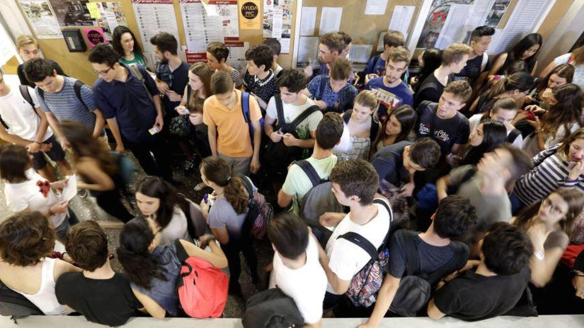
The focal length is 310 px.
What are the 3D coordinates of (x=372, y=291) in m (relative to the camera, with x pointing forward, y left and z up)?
(1.95, -0.50, -0.80)

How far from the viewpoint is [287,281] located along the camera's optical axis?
1648 mm

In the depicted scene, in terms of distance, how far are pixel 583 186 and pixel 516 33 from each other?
126 inches

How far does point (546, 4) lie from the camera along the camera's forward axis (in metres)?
4.60

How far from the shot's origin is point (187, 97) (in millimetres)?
3384

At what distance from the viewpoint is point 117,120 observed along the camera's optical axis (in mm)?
3130

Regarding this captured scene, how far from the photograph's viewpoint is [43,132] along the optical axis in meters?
3.16

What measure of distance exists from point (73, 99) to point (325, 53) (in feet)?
8.97

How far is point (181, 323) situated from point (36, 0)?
4151mm

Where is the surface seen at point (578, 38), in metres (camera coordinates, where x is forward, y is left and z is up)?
(4.76, -4.10, 1.80)

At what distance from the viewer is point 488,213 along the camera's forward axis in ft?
7.74

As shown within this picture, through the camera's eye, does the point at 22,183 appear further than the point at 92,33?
No

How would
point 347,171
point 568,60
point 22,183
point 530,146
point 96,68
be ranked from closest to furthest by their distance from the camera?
point 347,171
point 22,183
point 96,68
point 530,146
point 568,60

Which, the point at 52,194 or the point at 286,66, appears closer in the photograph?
the point at 52,194

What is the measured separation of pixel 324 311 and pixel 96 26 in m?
4.29

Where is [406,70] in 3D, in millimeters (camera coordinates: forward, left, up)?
(3982, -1419, 1166)

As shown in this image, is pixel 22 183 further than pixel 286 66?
No

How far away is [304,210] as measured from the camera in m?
2.31

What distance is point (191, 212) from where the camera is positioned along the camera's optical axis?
234cm

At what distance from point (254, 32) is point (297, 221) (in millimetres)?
3366

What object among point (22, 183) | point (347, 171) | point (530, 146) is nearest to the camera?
point (347, 171)

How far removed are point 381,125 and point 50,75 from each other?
3.18 meters

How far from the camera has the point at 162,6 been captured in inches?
151
